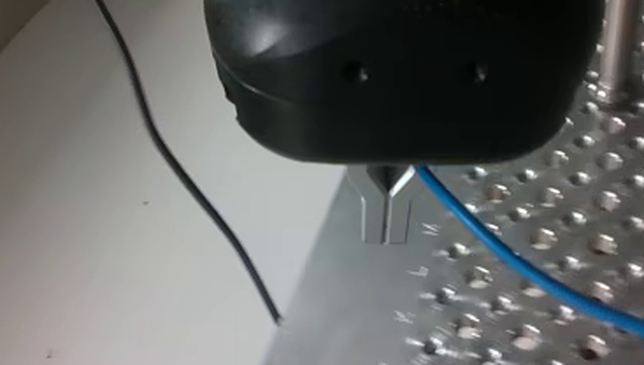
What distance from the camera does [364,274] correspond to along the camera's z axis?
0.701ft

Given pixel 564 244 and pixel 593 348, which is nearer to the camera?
pixel 593 348

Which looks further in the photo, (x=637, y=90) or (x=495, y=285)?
(x=637, y=90)

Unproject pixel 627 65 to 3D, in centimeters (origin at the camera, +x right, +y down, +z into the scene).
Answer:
(12.4, -4.7, 21.4)

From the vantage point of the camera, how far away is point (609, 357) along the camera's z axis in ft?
0.539

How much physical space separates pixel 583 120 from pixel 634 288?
3.21 inches

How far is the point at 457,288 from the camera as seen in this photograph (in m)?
0.197

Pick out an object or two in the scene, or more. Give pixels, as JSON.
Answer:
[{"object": "black wire", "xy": [186, 179]}]

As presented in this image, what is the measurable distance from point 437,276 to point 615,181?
0.078m

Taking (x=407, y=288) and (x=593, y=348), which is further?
(x=407, y=288)

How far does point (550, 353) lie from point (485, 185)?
7.6cm

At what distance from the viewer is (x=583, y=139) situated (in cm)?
22.2

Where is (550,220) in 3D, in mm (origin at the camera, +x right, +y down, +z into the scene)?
(88, 15, 202)

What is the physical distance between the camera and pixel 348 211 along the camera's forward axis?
0.778 feet

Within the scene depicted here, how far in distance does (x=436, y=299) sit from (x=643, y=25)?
6.72 inches

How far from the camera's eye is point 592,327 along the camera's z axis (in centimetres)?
17.2

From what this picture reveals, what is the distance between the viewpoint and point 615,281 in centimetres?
17.9

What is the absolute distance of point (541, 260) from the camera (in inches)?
7.59
